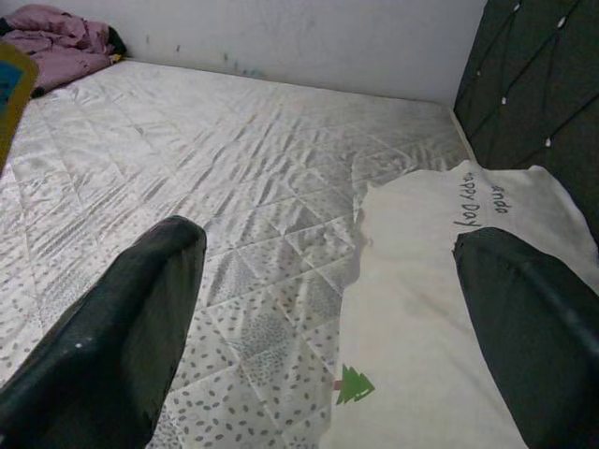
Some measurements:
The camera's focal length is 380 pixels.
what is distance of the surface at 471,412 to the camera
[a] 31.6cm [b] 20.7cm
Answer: [a]
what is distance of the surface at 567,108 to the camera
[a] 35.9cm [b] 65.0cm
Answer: [b]
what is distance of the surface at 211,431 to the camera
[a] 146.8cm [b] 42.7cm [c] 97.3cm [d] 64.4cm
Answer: [b]
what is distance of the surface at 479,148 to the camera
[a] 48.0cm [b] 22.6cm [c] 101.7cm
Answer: [c]
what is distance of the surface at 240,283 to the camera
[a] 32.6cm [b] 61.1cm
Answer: [b]
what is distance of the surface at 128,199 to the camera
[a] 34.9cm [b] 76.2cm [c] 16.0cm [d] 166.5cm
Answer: [b]
